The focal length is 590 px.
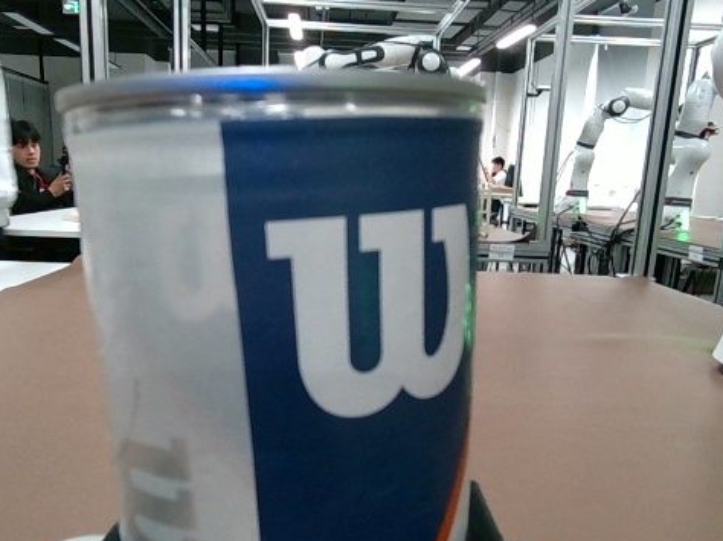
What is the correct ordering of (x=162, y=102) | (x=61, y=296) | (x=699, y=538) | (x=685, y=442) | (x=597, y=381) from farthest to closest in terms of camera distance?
(x=61, y=296), (x=597, y=381), (x=685, y=442), (x=699, y=538), (x=162, y=102)

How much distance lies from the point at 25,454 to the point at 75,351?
0.247 m

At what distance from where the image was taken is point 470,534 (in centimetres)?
12.3

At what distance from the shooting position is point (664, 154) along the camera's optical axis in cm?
119.7

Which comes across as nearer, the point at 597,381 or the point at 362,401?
the point at 362,401

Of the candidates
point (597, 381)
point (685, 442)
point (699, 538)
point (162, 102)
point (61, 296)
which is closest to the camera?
point (162, 102)

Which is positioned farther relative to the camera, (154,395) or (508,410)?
(508,410)

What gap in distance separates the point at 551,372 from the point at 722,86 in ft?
1.153

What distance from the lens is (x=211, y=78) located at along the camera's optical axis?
8.1 centimetres

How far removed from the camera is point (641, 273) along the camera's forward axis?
1.271 meters

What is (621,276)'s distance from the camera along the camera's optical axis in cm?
127.6

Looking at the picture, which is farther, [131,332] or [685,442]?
[685,442]

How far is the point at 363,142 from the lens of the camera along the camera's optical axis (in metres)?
0.085

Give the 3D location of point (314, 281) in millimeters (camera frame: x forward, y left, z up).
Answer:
(86, 7, -2)

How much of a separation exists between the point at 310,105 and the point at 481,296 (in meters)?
0.962

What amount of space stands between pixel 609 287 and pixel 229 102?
1178 millimetres

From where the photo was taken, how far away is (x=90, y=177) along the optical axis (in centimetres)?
9.1

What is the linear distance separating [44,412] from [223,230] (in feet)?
1.554

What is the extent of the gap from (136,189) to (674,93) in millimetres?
1315

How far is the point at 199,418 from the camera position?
0.090 meters

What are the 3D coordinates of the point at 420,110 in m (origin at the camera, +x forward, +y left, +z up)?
(0.089, -0.009, 0.024)

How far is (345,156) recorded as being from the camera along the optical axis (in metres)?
0.084

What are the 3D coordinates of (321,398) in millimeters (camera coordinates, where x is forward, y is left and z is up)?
(89, 6, -19)
